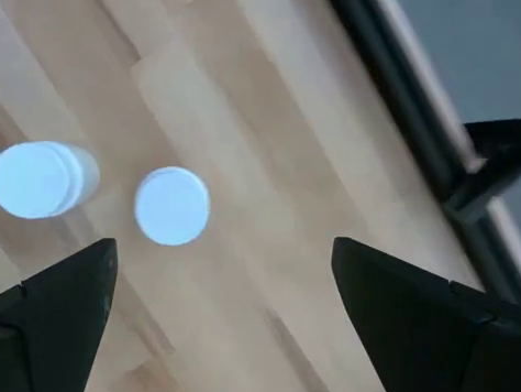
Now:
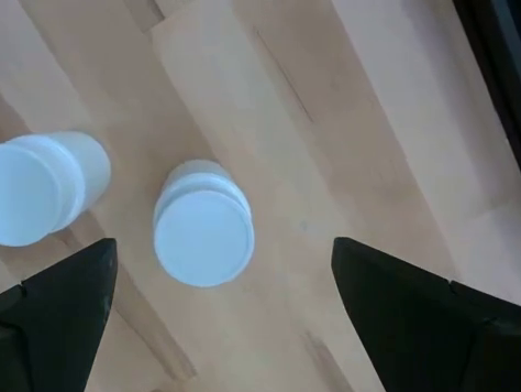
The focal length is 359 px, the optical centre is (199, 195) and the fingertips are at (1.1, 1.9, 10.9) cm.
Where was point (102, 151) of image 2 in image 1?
[93, 159]
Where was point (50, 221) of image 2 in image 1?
[56, 202]
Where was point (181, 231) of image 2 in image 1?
[158, 202]
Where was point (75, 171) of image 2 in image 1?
[76, 166]
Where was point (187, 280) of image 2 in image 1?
[161, 240]
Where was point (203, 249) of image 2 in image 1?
[173, 215]
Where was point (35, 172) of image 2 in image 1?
[49, 163]
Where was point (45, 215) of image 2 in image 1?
[55, 194]
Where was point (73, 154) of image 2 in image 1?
[74, 155]
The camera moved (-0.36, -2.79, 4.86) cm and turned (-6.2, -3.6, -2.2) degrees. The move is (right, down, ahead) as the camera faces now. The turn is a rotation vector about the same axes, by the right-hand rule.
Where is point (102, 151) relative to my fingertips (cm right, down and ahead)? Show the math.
Match in image 1: (93, 159)
Lens distortion: small
Without the rotation = (93, 159) rotated by (6.2, 3.6, 2.2) degrees = (118, 116)
Disparity in y = 116 - 151 = -35 px
Pixels from centre = 116 - 195 = -79 px
Depth = (focal length × move down - pixels from centre × move ahead) / disparity = (359 × (-2.79) - (-79) × 4.86) / (-35) = (-1001.61 - (-383.94)) / (-35) = -617.67 / (-35) = 17.6 cm
Right of the camera = (x - centre x) × depth / focal length = (102 - 199) × 17.6 / 359 = -4.8 cm
Down from the camera = (y - centre y) × depth / focal length = (151 - 195) × 17.6 / 359 = -2.2 cm
From the fingertips = (right, down, depth) - fingertips = (-4.8, -2.2, 17.6) - (1.1, 1.9, 10.9) = (-5.9, -4.1, 6.7) cm
Is that point where the fingertips would close? no
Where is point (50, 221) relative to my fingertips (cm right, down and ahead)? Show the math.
Match in image 1: (56, 202)
Lens distortion: small
Without the rotation = (56, 202) rotated by (6.2, 3.6, 2.2) degrees = (82, 158)
Disparity in y = 158 - 221 = -63 px
Pixels from centre = 158 - 195 = -37 px
Depth = (focal length × move down - pixels from centre × move ahead) / disparity = (359 × (-2.79) - (-37) × 4.86) / (-63) = (-1001.61 - (-179.82)) / (-63) = -821.79 / (-63) = 13.0 cm
Right of the camera = (x - centre x) × depth / focal length = (50 - 199) × 13.0 / 359 = -5.4 cm
Down from the camera = (y - centre y) × depth / focal length = (221 - 195) × 13.0 / 359 = 0.9 cm
From the fingertips = (right, down, depth) - fingertips = (-5.4, 0.9, 13.0) - (1.1, 1.9, 10.9) = (-6.5, -1.0, 2.1) cm
Is that point where the fingertips would close? no
